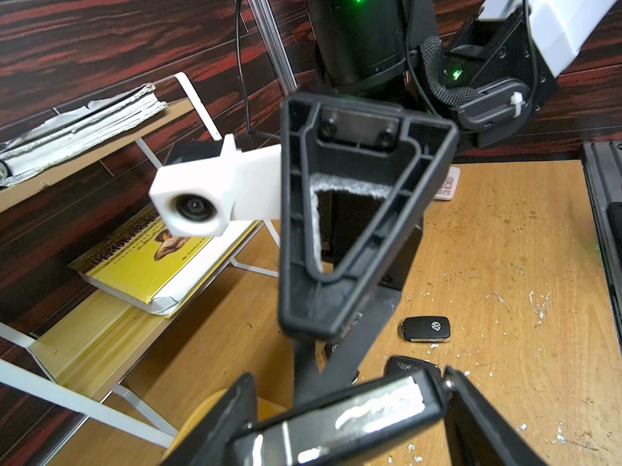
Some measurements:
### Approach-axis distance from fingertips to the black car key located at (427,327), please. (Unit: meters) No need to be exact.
0.21 meters

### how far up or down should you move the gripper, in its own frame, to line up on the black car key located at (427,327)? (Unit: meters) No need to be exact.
0.19 meters down

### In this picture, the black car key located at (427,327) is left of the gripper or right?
Right

